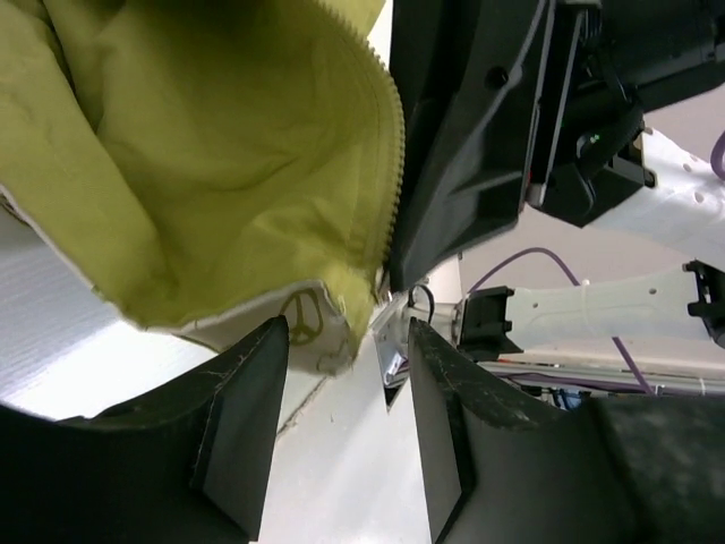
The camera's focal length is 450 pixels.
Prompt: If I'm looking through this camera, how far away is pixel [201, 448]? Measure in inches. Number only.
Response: 2.9

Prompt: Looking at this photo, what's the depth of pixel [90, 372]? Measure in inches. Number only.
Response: 9.5

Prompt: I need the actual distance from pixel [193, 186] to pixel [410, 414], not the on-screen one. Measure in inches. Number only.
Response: 21.4

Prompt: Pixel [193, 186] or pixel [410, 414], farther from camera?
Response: pixel [410, 414]

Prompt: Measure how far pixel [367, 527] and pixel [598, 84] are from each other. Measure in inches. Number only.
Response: 20.5

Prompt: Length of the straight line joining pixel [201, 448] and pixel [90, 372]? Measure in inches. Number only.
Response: 8.3

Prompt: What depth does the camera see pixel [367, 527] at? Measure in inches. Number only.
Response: 21.0

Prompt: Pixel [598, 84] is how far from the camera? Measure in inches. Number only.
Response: 9.0

